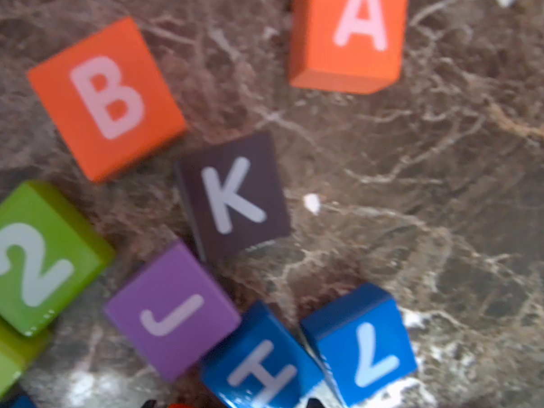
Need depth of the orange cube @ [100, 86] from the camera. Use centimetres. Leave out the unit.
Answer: 7.8
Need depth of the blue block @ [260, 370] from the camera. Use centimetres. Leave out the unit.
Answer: 9.6
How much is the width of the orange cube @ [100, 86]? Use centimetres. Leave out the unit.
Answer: 2.9
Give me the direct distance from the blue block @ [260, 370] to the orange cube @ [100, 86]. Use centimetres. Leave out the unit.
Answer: 8.8
